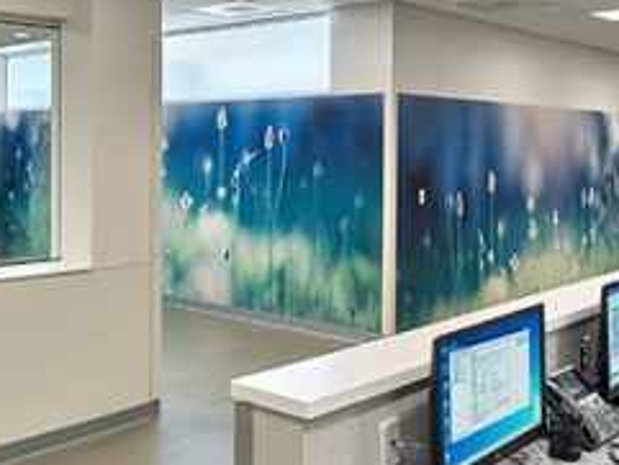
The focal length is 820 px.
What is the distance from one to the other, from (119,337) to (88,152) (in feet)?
3.59

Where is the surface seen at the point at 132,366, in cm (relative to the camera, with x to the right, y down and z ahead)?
(-104, 77, 492)

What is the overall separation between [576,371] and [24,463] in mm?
2871

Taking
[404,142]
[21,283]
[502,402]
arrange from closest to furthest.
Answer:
[502,402], [21,283], [404,142]

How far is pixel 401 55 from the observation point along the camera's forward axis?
22.2 feet

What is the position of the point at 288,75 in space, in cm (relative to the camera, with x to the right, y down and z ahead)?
(-19, -147, 756)

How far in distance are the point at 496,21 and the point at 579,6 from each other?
1.02 m

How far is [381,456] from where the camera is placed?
2035 millimetres

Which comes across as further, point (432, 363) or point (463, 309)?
point (463, 309)

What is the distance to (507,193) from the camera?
812cm

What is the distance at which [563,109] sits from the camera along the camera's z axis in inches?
353

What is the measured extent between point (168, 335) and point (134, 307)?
245 centimetres

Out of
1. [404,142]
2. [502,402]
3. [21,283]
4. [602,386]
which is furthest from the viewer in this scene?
[404,142]

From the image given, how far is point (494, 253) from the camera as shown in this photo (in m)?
8.03

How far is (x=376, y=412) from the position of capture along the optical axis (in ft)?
6.61

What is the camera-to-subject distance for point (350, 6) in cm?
680

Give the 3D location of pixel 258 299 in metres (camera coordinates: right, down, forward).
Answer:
(-0.49, 0.61, 7.88)

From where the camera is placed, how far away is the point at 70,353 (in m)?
4.60

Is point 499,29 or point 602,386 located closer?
point 602,386

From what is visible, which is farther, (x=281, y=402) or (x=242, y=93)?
(x=242, y=93)

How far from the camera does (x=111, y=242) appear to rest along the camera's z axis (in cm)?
471

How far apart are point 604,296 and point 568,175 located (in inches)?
262

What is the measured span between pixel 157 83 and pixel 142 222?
32.6 inches
